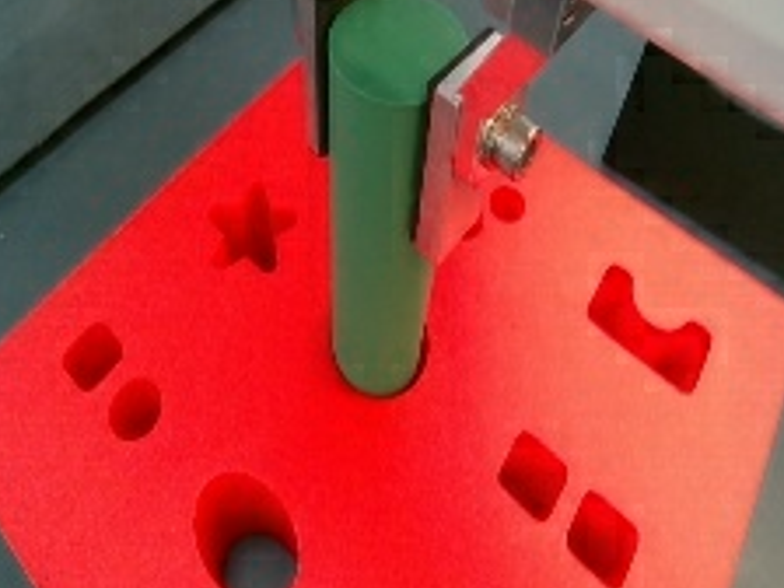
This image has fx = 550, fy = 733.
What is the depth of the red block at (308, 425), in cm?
18.2
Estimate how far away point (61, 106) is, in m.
0.31
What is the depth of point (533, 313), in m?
0.20
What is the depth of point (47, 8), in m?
0.31
